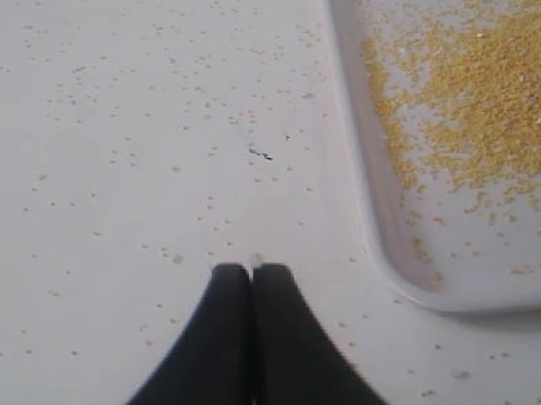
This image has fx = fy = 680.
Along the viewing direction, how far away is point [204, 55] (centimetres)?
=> 38.4
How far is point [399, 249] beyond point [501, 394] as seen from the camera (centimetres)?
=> 3.9
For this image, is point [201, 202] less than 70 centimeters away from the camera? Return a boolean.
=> true
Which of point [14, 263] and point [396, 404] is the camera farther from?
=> point [14, 263]
